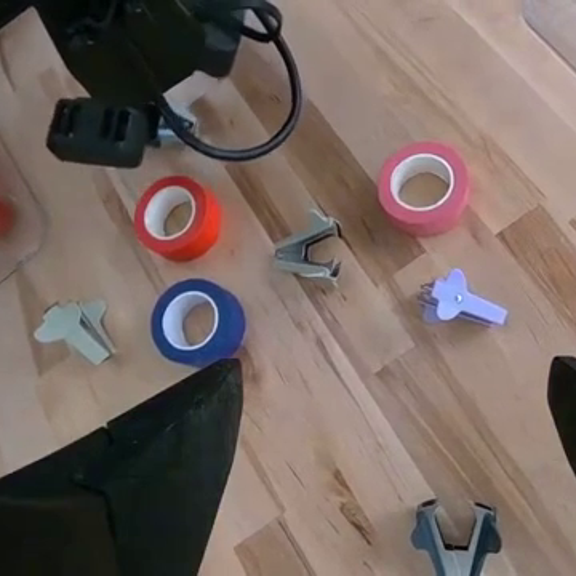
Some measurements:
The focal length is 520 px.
the move from the red-orange tape roll seen at x=176, y=191 to the red tape roll seen at x=426, y=157 in camera left/right, up/down, forward/back?
188 mm to the right, 17 mm up, 34 mm back.

Is the red-orange tape roll seen at x=176, y=191 narrow enough for a parallel gripper with a 100 mm stroke? (Y/N)
Y.

The red tape roll seen at x=426, y=157 narrower than 38 mm? (Y/N)
N.

